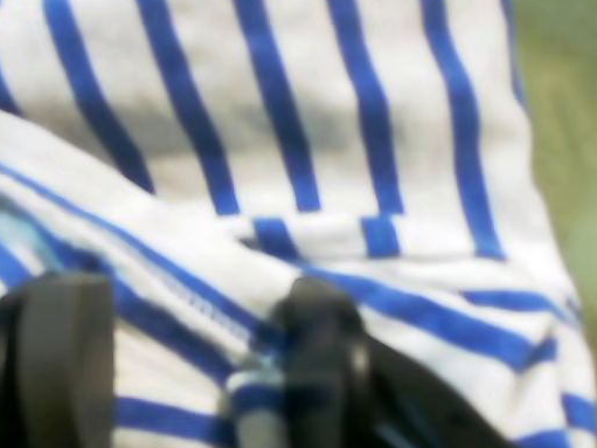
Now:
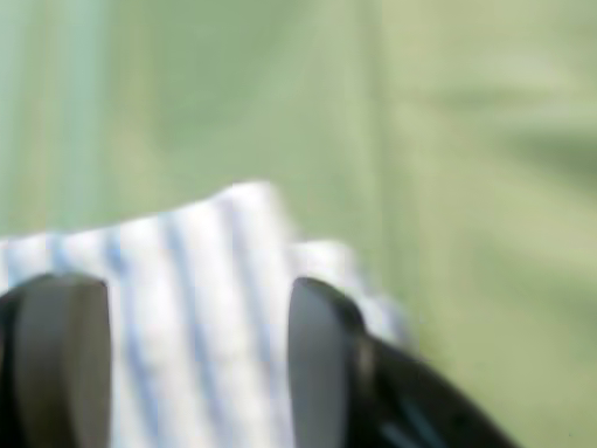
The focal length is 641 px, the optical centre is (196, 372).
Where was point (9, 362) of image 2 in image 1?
on the gripper
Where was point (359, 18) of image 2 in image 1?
out of view
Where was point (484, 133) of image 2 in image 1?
out of view
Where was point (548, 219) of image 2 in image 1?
out of view
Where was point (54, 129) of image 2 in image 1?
out of view
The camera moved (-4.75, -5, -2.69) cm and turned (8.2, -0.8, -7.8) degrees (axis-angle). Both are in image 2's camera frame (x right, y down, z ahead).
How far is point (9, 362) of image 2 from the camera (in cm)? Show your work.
In image 1: it moves with the camera, so can't triangulate
Depth ≈ 8.6 cm
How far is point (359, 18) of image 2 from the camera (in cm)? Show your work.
In image 1: out of view, so can't triangulate
Depth ≈ 25.8 cm
